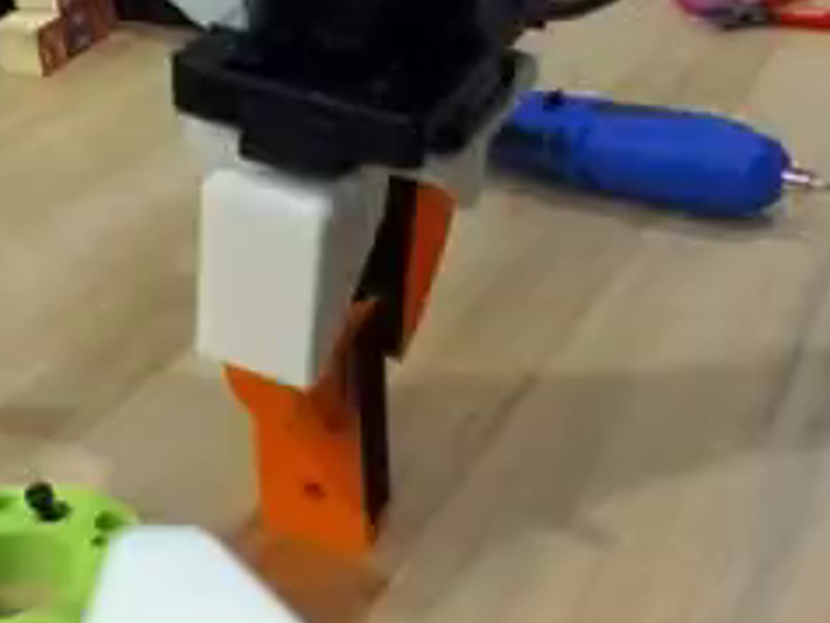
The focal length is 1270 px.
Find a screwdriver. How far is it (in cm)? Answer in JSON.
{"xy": [681, 162], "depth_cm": 58.8}
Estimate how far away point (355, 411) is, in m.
0.385
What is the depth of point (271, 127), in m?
0.292
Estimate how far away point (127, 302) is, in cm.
54.8
